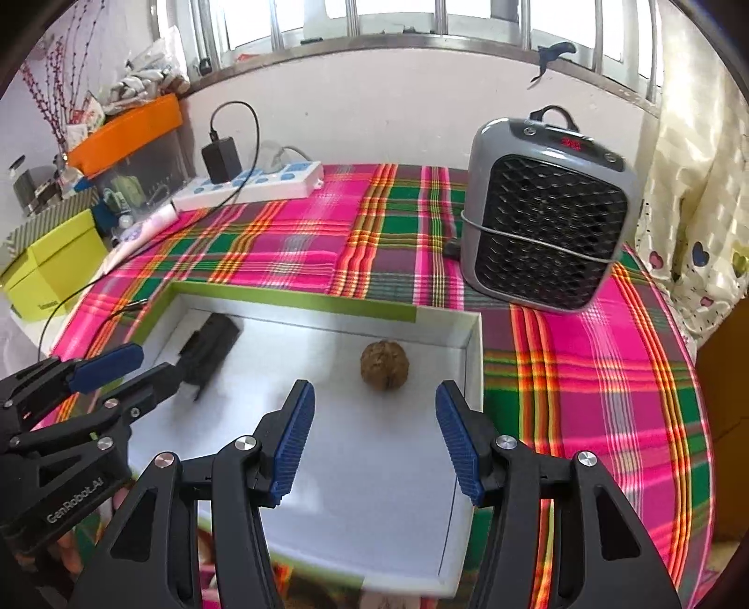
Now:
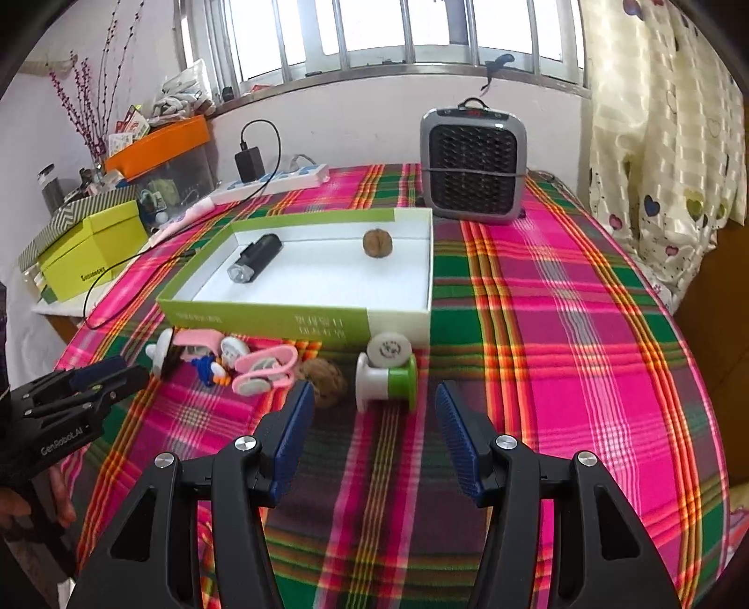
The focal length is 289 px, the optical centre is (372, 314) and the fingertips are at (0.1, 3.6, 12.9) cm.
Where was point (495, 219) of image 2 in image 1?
[562, 312]
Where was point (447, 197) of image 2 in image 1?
[502, 276]
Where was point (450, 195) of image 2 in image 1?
[507, 274]
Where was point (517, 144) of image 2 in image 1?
[626, 213]
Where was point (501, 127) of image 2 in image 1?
[609, 180]
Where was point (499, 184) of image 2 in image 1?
[584, 271]
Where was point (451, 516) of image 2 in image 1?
out of view
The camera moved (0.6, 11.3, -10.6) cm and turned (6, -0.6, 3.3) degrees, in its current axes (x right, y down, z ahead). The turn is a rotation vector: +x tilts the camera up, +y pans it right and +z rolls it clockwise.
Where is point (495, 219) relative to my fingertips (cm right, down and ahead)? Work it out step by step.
In image 1: (562, 312)
Lens distortion: too large to triangulate
Depth ≈ 28.7 cm
Right of the camera ≈ 13.6 cm
Down from the camera ≈ -10.5 cm
Offset = (right, down, depth) - fingertips = (13.6, -10.5, 28.7) - (0.1, 3.6, 12.9) = (13.5, -14.1, 15.8) cm
Between the fingers? no
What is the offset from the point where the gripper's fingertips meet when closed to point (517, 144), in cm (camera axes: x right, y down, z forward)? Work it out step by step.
In image 1: (626, 213)
Lens distortion: too large to triangulate
Depth ≈ 22.4 cm
Right of the camera ≈ 14.4 cm
Down from the camera ≈ -16.8 cm
Offset = (right, down, depth) - fingertips = (14.4, -16.8, 22.4) - (0.1, 3.6, 12.9) = (14.3, -20.4, 9.5) cm
Between the fingers? no
